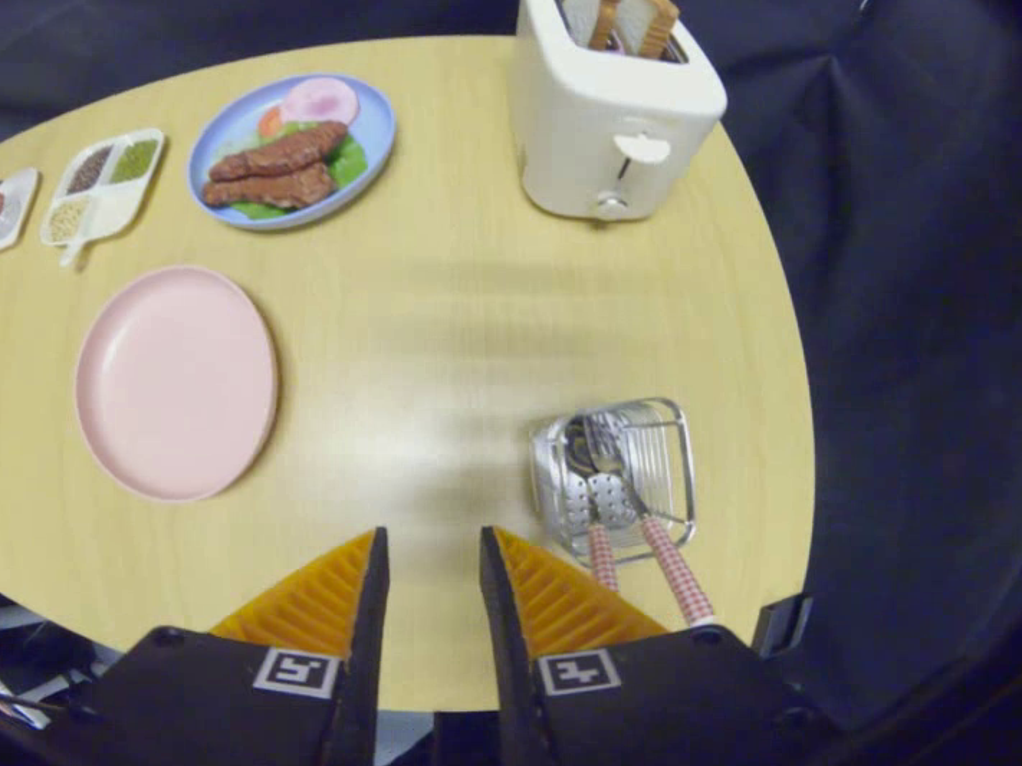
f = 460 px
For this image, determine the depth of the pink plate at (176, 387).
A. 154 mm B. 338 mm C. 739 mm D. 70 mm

B.

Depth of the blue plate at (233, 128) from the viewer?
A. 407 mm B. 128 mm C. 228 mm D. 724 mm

A.

